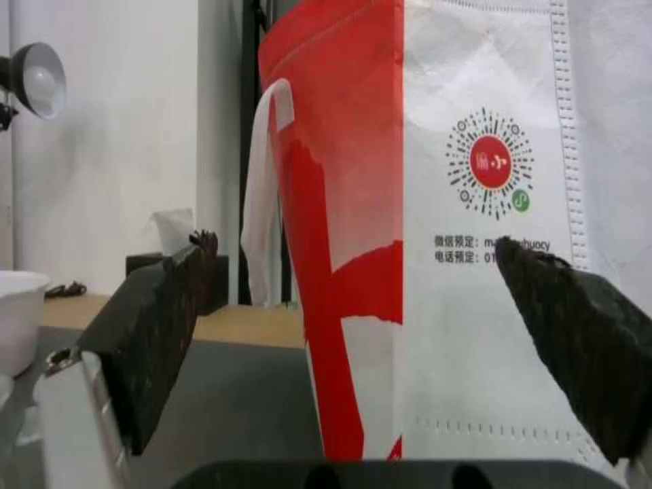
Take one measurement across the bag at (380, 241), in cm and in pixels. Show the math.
Physical size ≈ 21.1 cm
Endpoints: (247, 254), (585, 223)
Size in the image = √((585 - 247)² + (254 - 223)²) = 339 px
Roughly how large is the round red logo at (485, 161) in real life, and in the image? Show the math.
Physical size ≈ 2.2 cm
Endpoints: (470, 161), (511, 161)
Size in the image = 511 - 470 = 41 px
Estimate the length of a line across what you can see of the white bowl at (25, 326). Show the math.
Physical size ≈ 14.1 cm
Endpoints: (25, 272), (25, 369)
Size in the image = 369 - 272 = 97 px
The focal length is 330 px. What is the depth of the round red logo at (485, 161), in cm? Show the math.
Distance = focal length · physical size / size in the image = 330 · 2.2 / 41 = 17.7 cm
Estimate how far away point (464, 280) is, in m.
0.17
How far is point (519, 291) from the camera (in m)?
0.11
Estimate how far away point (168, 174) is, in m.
0.88
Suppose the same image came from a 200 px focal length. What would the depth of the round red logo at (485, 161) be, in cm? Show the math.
Distance = focal length · physical size / size in the image = 200 · 2.2 / 41 = 10.7 cm
